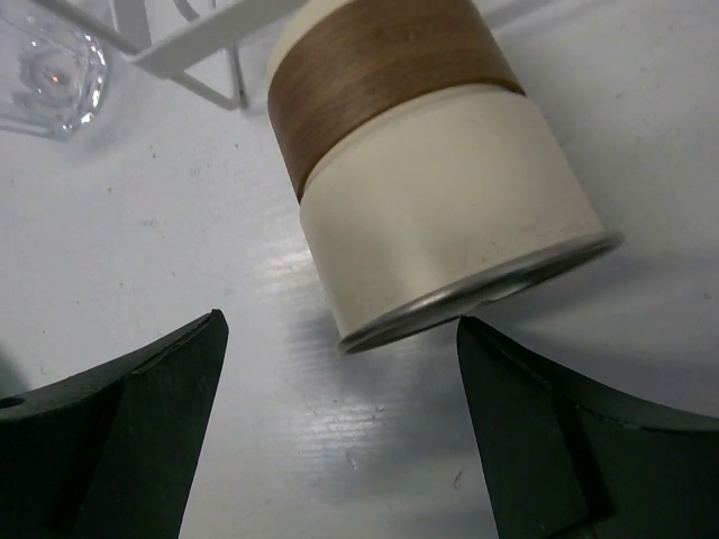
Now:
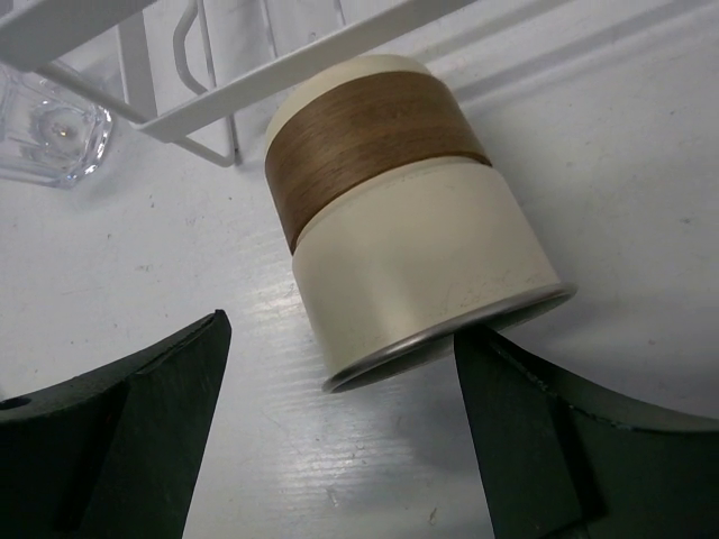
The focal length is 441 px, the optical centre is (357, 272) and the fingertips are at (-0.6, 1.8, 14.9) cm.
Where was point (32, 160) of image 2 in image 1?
[24, 108]
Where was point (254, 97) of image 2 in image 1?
[254, 25]
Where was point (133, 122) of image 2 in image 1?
[124, 54]
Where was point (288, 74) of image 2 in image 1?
out of view
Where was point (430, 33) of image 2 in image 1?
out of view
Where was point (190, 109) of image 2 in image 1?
[185, 37]
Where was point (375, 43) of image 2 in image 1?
out of view
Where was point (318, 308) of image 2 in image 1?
[327, 266]
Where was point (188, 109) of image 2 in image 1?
[183, 37]
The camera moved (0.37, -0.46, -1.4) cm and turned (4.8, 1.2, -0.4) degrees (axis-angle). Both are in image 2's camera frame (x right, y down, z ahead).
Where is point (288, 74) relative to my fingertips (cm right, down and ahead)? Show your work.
In image 1: out of view, so can't triangulate
Depth by eye ≈ 14.7 cm
Right of the camera = (x - centre x) · depth / focal length = (288 - 357) · 14.7 / 441 = -2.3 cm
Down from the camera = (y - centre y) · depth / focal length = (74 - 272) · 14.7 / 441 = -6.6 cm
From the fingertips = (right, down, depth) - fingertips = (-2.3, -6.6, 14.7) - (-0.6, 1.8, 14.9) = (-1.7, -8.4, -0.2) cm
Is that point where the fingertips would close? no
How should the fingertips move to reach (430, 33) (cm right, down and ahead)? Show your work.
In image 1: out of view, so can't triangulate
Depth by eye ≈ 18.2 cm
Right of the camera = (x - centre x) · depth / focal length = (430 - 357) · 18.2 / 441 = 3.0 cm
Down from the camera = (y - centre y) · depth / focal length = (33 - 272) · 18.2 / 441 = -9.9 cm
From the fingertips = (right, down, depth) - fingertips = (3.0, -9.9, 18.2) - (-0.6, 1.8, 14.9) = (3.6, -11.7, 3.3) cm
Is that point where the fingertips would close? no
